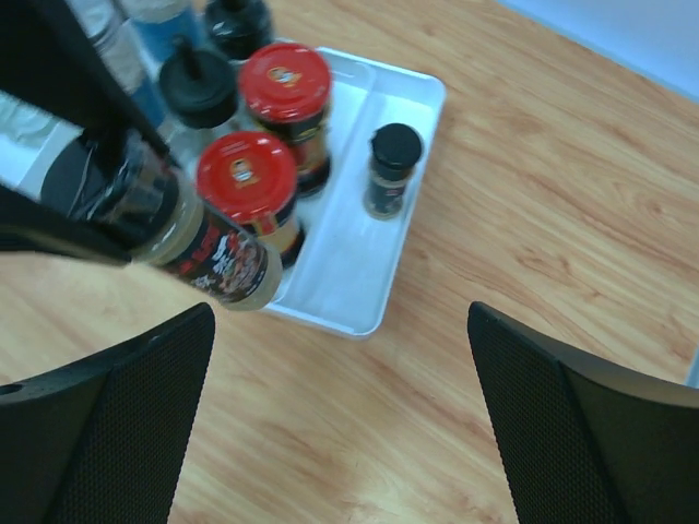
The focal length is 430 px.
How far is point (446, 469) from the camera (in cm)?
35.3
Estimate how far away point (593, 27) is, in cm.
49.9
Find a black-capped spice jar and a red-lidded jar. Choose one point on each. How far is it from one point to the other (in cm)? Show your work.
Black-capped spice jar: pixel (397, 144), depth ≈ 32.4 cm
Red-lidded jar: pixel (285, 81), depth ≈ 29.6 cm
Offset in the image plane ≈ 9.0 cm
Depth offset = 32.4 − 29.6 = 2.8 cm
Distance = √(offset in the image plane² + depth offset²) = √(9.0² + 2.8²) = 9.4 cm
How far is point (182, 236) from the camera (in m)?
0.154
